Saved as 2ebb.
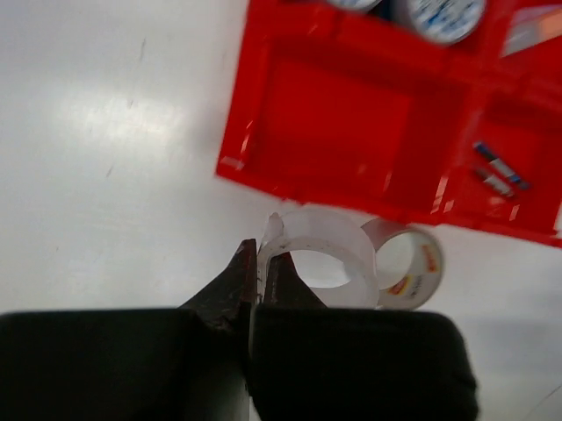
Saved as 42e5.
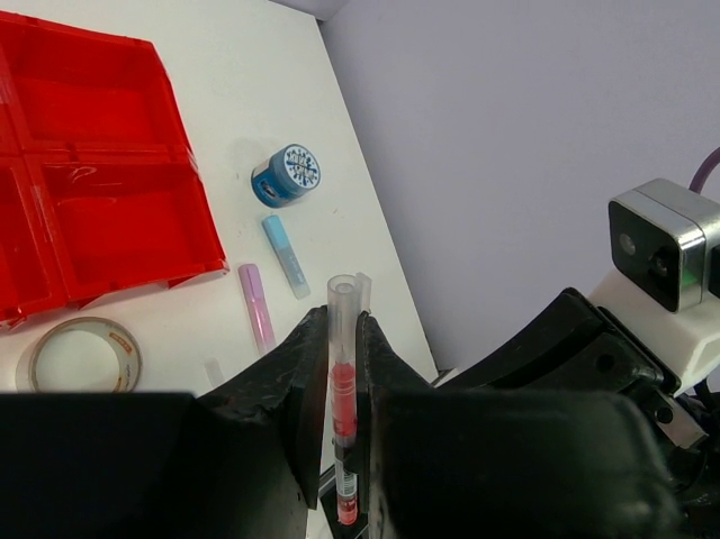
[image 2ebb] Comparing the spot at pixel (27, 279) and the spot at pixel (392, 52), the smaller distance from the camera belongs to the spot at pixel (392, 52).
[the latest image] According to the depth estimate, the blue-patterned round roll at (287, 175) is 55.2 cm from the camera.
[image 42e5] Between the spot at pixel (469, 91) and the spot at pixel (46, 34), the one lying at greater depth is the spot at pixel (469, 91).
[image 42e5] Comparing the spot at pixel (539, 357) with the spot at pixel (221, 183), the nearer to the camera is the spot at pixel (539, 357).
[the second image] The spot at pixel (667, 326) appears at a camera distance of 17.5 cm.
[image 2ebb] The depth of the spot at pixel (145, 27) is 26.7 cm.
